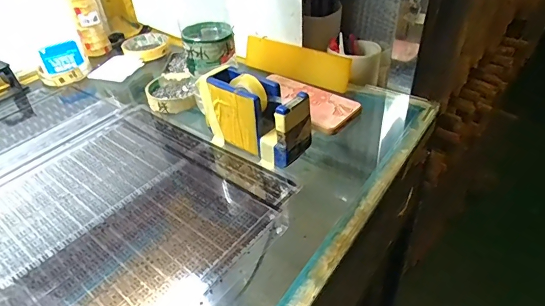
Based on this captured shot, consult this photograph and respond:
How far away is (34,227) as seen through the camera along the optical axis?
15.45 inches

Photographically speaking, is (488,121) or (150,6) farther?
(488,121)

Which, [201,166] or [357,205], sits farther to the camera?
[201,166]

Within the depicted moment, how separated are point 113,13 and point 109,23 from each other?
0.024 metres

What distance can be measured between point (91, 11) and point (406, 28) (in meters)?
0.551

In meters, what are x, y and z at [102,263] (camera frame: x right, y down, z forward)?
(-0.155, 0.101, 0.352)

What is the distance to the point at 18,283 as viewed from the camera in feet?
1.117

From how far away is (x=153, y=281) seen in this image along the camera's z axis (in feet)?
1.093

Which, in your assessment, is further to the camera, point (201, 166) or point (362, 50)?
point (362, 50)

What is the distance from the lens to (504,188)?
1354 mm

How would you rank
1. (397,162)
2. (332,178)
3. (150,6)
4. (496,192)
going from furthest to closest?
(496,192)
(150,6)
(332,178)
(397,162)

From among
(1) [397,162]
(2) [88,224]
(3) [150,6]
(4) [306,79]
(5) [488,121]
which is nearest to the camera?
(2) [88,224]

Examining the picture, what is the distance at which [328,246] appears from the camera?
36.1 cm

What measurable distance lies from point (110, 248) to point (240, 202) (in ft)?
0.429

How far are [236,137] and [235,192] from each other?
81 millimetres

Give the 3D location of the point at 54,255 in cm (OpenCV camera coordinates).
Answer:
(-20.5, 9.6, 36.4)

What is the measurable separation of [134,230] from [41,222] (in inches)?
4.07

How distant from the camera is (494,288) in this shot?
3.575ft

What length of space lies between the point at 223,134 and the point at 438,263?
93.0 centimetres

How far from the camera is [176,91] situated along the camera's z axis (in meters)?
0.586

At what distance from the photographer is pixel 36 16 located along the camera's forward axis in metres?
0.695

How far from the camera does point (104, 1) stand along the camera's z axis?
80.9 cm

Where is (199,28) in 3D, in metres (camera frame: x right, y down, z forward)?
(-0.098, -0.168, 0.520)
